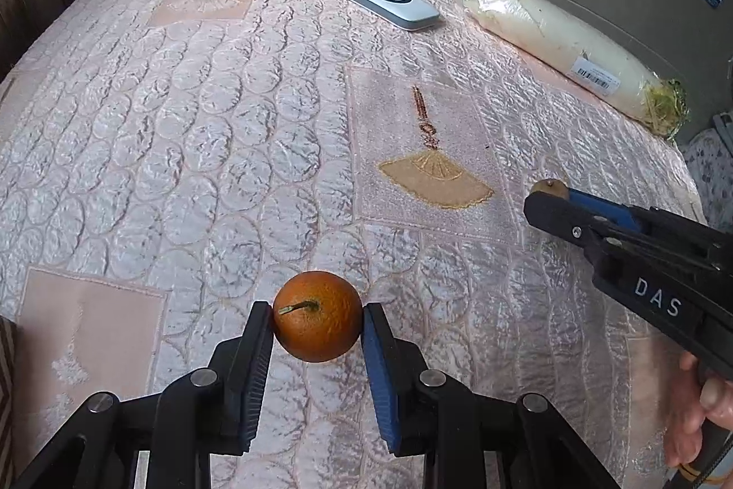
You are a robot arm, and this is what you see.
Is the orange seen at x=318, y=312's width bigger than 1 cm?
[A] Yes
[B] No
[A] Yes
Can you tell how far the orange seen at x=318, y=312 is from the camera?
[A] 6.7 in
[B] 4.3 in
[B] 4.3 in
